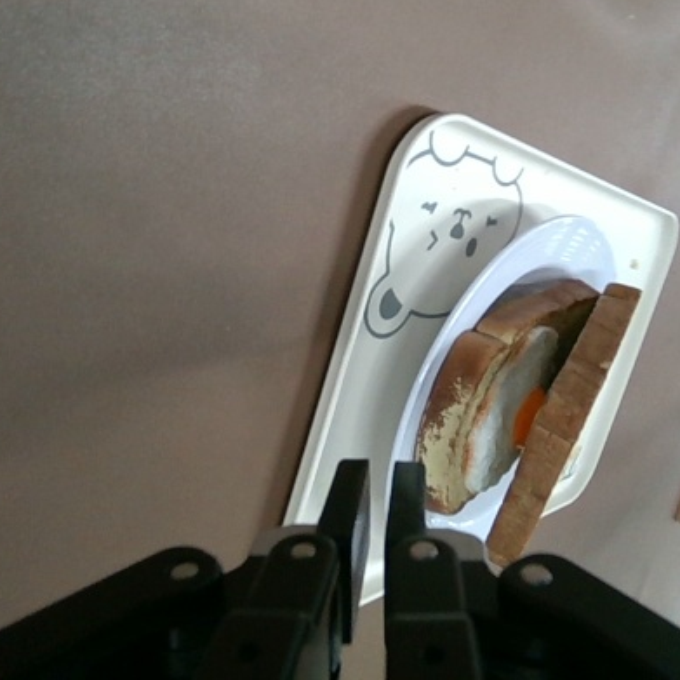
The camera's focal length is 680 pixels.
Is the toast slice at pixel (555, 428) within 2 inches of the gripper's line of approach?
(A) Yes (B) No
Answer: (B) No
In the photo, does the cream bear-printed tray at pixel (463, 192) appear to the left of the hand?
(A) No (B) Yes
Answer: (A) No
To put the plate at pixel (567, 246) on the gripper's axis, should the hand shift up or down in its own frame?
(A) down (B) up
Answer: (B) up
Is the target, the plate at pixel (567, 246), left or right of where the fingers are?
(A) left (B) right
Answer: (B) right
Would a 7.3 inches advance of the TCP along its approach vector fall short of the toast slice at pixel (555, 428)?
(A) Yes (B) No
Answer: (B) No
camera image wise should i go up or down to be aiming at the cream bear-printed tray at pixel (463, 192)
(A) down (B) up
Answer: (B) up
